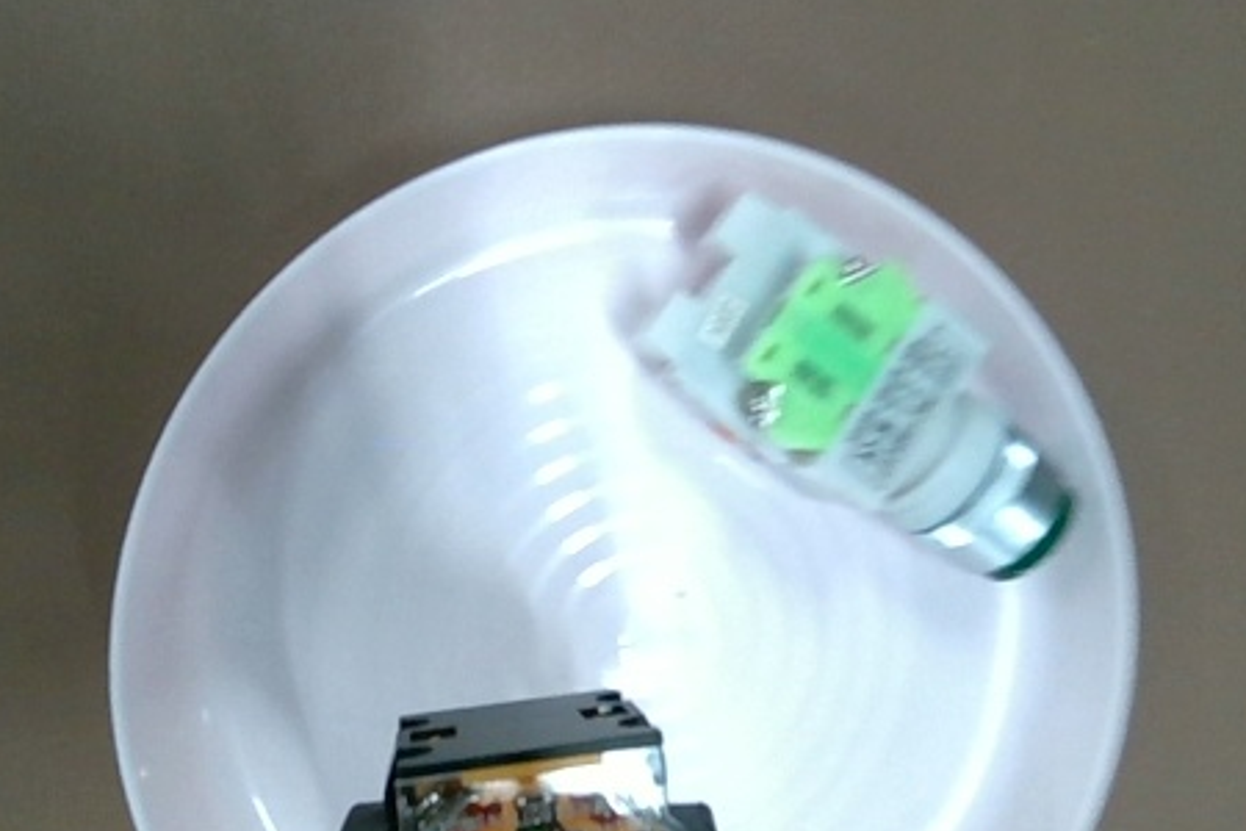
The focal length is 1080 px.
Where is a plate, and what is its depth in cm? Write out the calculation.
Position in the image: (425, 494)
Endpoints: (135, 514), (1132, 571)
Apparent size = sqrt((1132 - 135)**2 + (571 - 514)**2) = 999 px
Actual size ~ 18.5 cm
Distance = focal length * actual size / apparent size = 1080 * 18.5 / 999 = 20.0 cm
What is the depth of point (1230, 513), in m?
0.229
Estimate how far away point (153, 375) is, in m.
0.185
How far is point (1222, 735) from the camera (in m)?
0.233
